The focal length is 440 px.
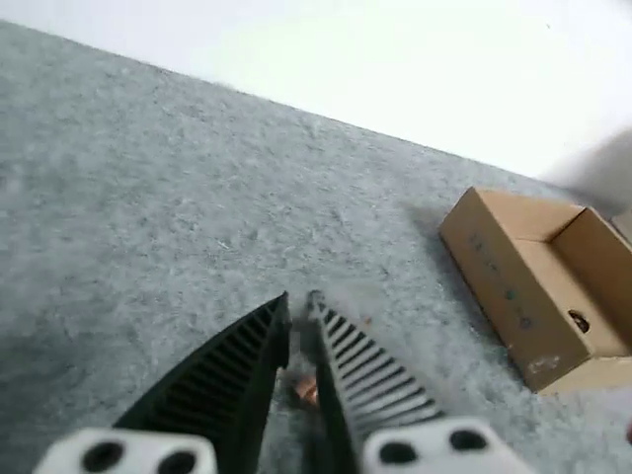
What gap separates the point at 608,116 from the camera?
20.45 inches

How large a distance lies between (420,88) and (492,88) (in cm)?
8.0

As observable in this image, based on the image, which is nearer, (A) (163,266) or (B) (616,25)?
(A) (163,266)

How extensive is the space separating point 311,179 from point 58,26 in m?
0.254

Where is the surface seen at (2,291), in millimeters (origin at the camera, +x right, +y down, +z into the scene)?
(-146, 25, 208)

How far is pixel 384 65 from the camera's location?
0.441 meters

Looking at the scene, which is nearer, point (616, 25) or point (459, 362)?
point (459, 362)

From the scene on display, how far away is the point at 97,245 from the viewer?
0.807 feet

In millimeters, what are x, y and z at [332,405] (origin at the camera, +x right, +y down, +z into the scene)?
(3, 35, 93)

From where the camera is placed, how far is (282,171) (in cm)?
36.5

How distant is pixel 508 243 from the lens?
0.313m

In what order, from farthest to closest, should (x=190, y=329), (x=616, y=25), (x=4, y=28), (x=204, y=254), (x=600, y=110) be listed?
(x=600, y=110), (x=616, y=25), (x=4, y=28), (x=204, y=254), (x=190, y=329)

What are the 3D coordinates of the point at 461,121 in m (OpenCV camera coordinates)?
(0.163, -0.129, 0.497)

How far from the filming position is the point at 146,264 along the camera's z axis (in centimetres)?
24.9

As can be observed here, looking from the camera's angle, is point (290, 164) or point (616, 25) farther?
point (616, 25)

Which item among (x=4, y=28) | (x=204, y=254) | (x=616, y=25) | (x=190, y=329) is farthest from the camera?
(x=616, y=25)

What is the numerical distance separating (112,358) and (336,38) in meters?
0.341

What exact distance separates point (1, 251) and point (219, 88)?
26.1cm

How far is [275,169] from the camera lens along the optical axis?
1.191ft

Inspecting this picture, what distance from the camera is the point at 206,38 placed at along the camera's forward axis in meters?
0.404

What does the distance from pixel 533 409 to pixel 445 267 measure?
117mm

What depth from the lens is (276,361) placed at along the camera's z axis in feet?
0.379
